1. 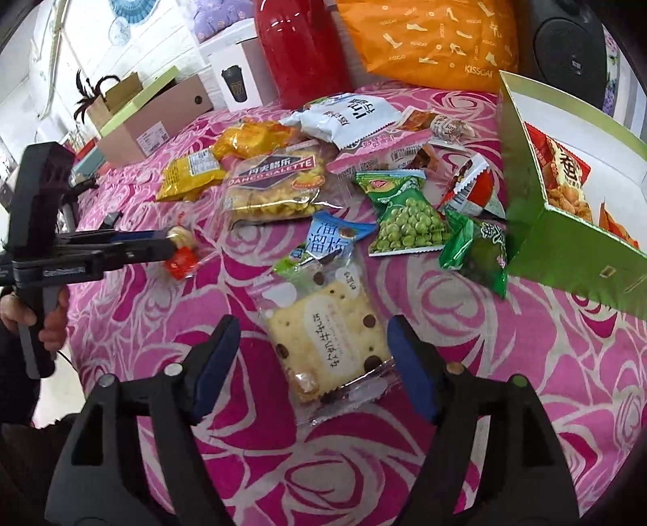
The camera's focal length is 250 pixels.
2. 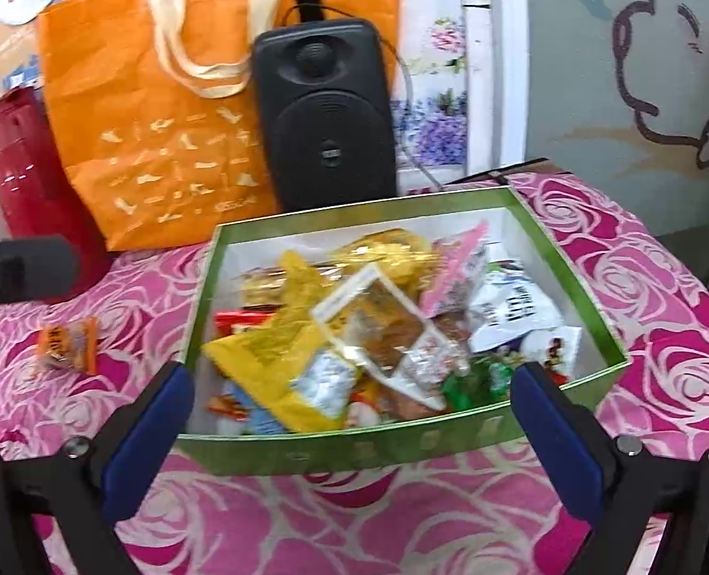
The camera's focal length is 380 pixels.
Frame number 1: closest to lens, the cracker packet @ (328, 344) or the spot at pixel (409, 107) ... The cracker packet @ (328, 344)
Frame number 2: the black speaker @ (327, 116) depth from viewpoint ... 30.5 cm
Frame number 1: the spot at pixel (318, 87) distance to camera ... 32.6 cm
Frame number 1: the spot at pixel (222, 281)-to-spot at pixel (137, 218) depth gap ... 11.8 cm
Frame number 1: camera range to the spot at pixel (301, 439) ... 10.5 cm
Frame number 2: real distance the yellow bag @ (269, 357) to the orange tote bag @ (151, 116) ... 32.1 cm
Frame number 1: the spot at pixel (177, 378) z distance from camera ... 6.3 cm
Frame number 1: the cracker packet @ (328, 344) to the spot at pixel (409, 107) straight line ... 28.2 cm
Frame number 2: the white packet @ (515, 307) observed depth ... 26.3 cm
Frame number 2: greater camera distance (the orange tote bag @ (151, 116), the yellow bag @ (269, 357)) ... The orange tote bag
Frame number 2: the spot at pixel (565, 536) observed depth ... 16.1 cm
